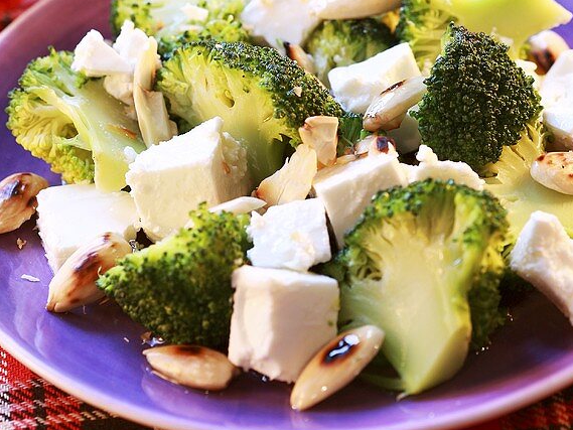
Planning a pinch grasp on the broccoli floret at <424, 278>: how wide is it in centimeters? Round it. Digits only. 4
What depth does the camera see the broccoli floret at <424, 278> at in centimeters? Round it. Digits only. 36
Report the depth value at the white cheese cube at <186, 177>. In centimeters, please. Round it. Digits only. 38
